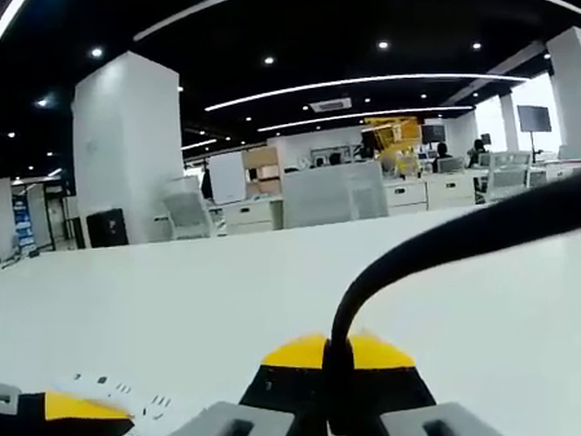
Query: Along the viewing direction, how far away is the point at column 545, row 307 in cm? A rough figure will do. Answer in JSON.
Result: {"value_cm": 15}
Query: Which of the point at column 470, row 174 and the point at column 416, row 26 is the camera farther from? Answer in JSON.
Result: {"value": "point at column 416, row 26"}
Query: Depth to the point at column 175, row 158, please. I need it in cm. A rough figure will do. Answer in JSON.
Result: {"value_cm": 302}
